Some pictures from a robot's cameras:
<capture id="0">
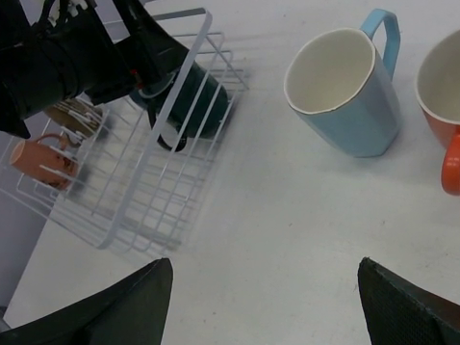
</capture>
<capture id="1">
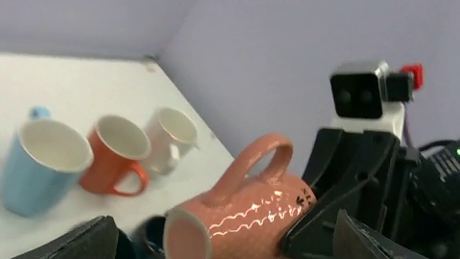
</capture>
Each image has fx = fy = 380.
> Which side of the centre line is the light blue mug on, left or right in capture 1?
left
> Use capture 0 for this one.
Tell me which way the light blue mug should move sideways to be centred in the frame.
left
